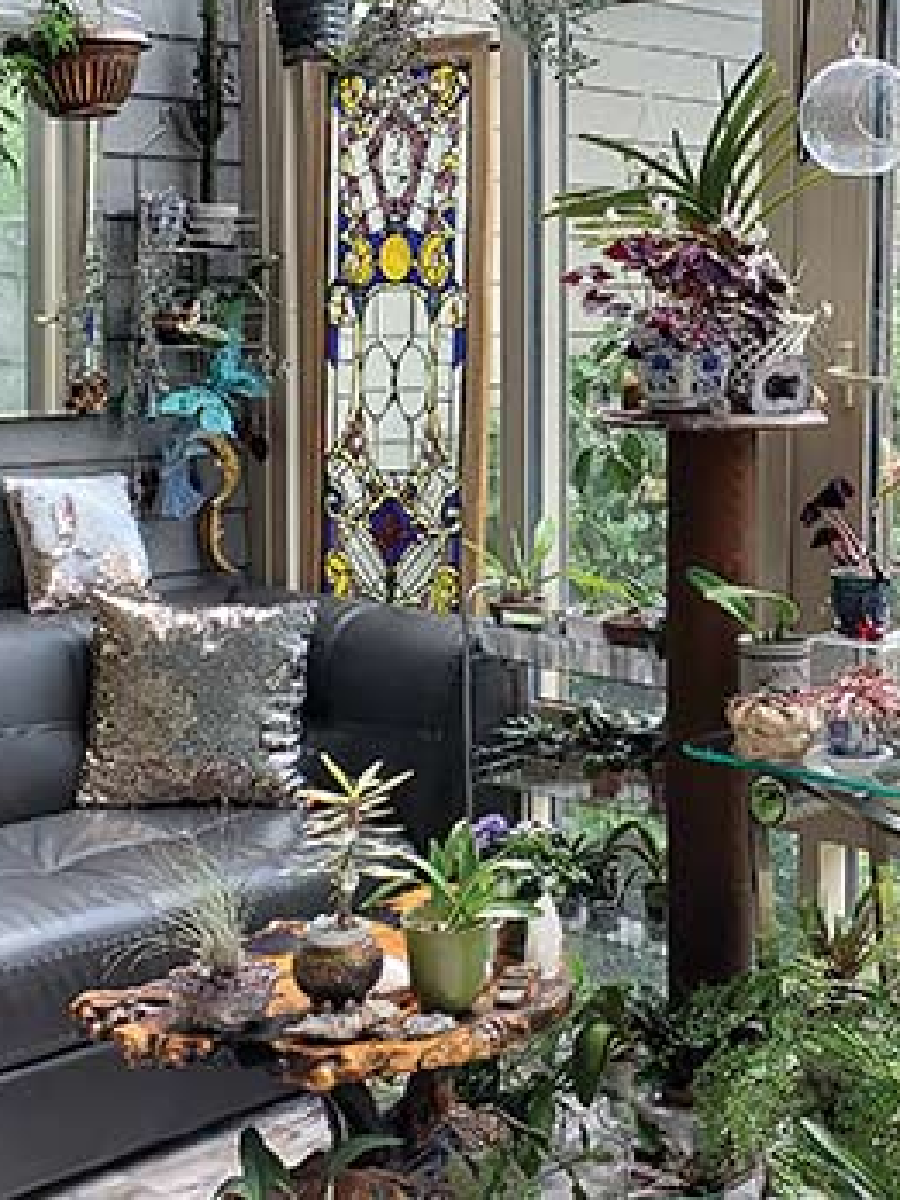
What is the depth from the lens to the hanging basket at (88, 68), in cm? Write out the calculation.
Edge pixels: (41, 73), (139, 73)
True size across the view ≈ 20.6 cm
Apparent size = 139 - 41 = 98 px
Focal length ≈ 2160 px
Distance = focal length * true size / apparent size = 2160 * 20.6 / 98 = 454.0 cm
